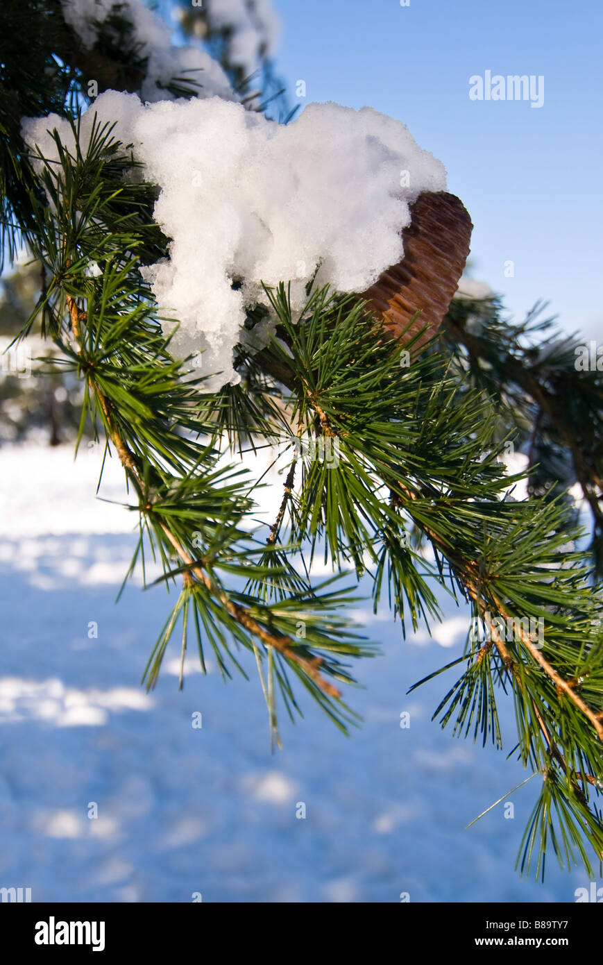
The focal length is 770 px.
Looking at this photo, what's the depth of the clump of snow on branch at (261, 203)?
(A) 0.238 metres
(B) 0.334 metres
(A)
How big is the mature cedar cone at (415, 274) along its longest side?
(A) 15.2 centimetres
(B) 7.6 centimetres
(B)
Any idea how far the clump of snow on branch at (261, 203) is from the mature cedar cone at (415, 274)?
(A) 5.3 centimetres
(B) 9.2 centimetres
(A)
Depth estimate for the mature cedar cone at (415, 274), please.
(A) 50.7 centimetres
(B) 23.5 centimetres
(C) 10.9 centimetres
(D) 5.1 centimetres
(B)
